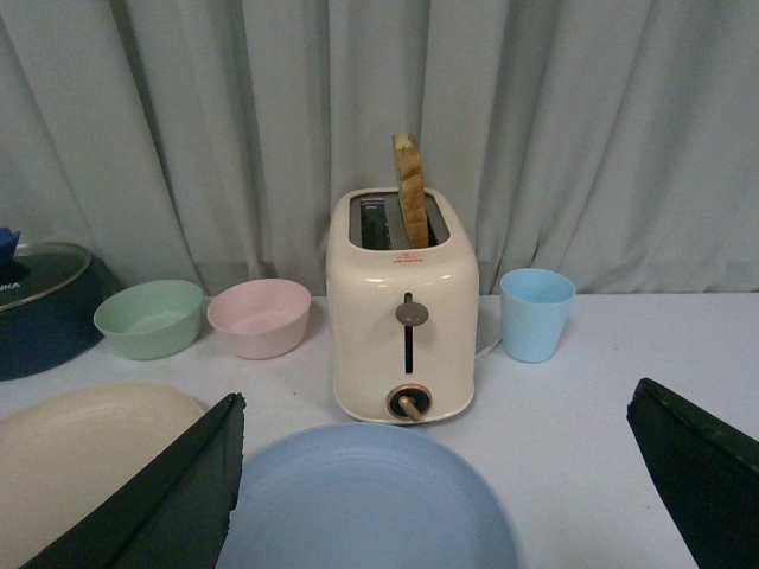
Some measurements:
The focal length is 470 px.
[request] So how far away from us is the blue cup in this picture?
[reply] 0.481 m
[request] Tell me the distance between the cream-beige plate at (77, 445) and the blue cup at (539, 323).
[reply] 0.451 m
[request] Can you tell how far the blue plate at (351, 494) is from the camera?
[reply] 0.369 m
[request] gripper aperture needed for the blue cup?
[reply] 0.065 m
